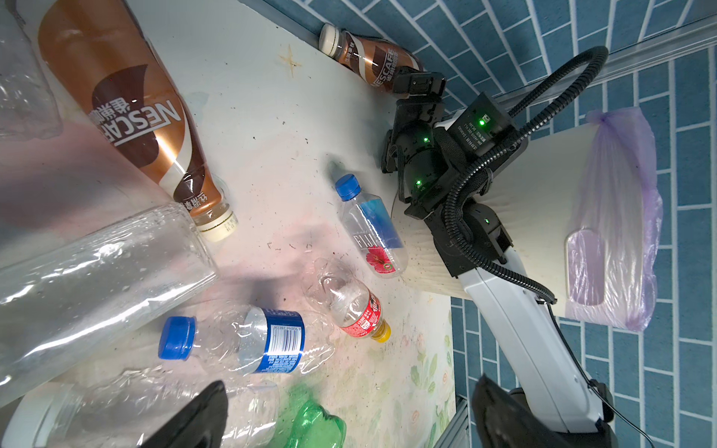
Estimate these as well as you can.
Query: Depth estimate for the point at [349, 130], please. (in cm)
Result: 38.8 centimetres from the camera.
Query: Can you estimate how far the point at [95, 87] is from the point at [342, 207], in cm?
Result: Somewhere around 26.6 centimetres.
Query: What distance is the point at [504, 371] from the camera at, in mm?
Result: 654 millimetres.
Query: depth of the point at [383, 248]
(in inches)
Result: I'd say 14.2 inches.
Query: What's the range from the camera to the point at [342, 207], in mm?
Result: 372 millimetres from the camera.
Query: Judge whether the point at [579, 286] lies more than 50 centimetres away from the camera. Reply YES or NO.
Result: NO
